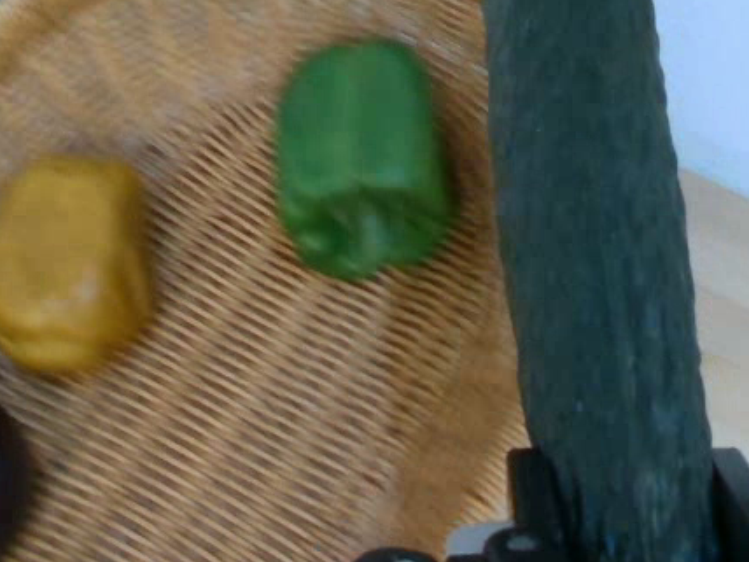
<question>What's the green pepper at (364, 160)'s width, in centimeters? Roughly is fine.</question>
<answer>6 cm</answer>
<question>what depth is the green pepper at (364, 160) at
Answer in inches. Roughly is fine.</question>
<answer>15 in</answer>
